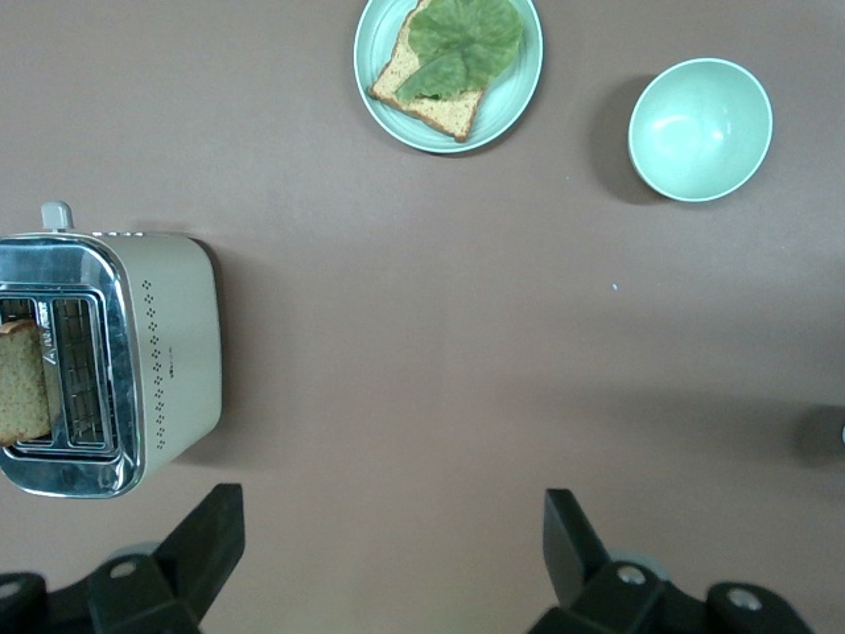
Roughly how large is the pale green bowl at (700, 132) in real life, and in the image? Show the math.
Real size ≈ 13.6 cm
Edge pixels: (700, 58), (700, 201)
Size in pixels = 201 − 58 = 143 px
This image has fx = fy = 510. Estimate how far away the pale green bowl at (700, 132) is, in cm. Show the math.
Distance from the camera = focal length × real size ÷ size in pixels = 510 × 13.6 ÷ 143 = 48.5 cm
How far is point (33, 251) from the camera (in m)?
0.449
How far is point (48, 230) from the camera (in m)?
0.501
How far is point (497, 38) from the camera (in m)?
0.524
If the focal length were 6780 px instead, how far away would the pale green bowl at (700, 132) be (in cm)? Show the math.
Distance from the camera = focal length × real size ÷ size in pixels = 6780 × 13.6 ÷ 143 = 644.8 cm
